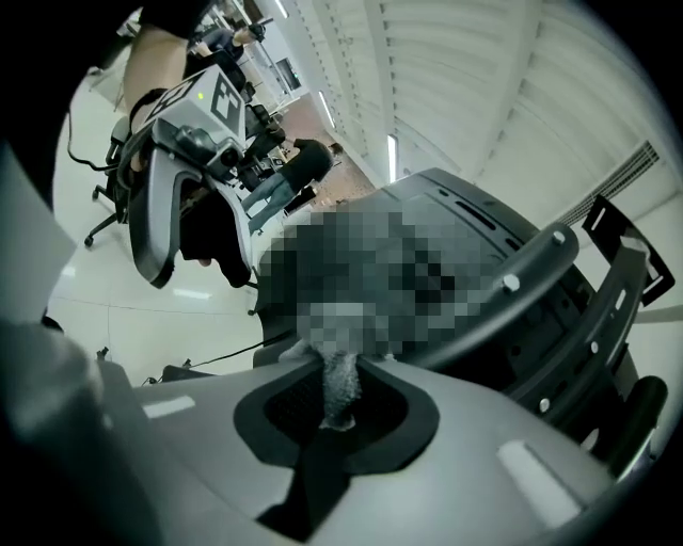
how far away is the surface at (397, 130) from the camera in this shot -> 7.3 ft.
Let me check the distance from the surface at (244, 309) to the surface at (397, 130). -> 11.7 ft.
Figure out whether the surface at (358, 151) or the surface at (329, 330) is nearer the camera. -> The surface at (329, 330).
The surface at (244, 309) and the surface at (400, 134): which is further from the camera? -> The surface at (400, 134).
